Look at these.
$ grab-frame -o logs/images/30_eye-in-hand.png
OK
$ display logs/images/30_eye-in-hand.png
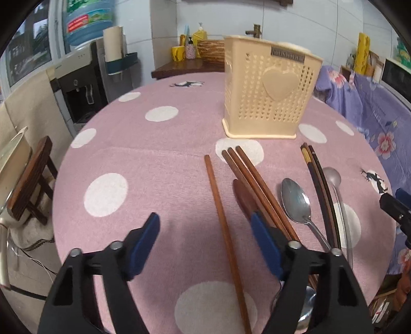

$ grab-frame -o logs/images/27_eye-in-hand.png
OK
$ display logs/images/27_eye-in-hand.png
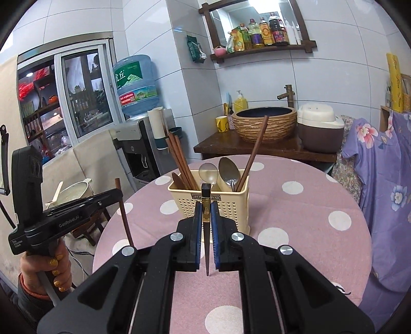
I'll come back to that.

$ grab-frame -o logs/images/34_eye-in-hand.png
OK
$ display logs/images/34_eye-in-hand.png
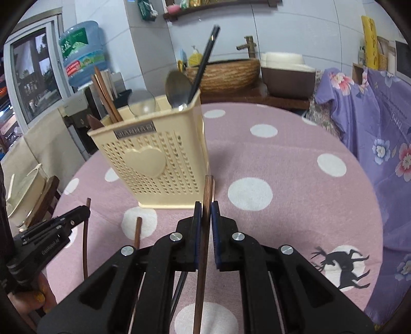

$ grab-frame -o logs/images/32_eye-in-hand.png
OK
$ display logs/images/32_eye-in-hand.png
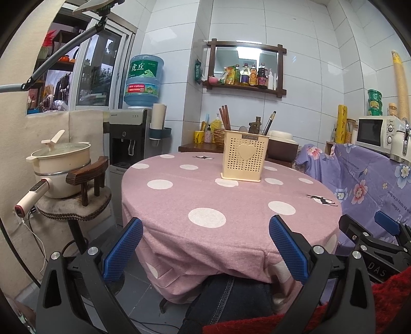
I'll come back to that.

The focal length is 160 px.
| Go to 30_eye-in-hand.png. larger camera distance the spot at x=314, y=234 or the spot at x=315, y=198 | spot at x=315, y=198 |
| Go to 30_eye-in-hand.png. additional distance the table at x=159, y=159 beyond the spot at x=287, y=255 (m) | 0.14 |
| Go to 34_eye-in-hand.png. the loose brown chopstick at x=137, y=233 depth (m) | 0.21 |
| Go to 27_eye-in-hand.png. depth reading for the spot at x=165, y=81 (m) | 0.89 |
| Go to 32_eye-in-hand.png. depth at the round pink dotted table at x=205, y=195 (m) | 0.38 |
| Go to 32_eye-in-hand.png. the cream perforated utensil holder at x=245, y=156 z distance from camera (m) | 0.48 |
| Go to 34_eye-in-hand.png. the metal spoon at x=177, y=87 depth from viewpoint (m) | 0.17 |
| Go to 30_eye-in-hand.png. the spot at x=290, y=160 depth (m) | 0.21 |
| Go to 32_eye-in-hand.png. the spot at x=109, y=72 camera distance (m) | 0.87 |
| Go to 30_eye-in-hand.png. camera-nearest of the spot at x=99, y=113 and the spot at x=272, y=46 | spot at x=272, y=46 |
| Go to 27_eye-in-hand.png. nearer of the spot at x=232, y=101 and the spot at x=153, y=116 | spot at x=153, y=116 |
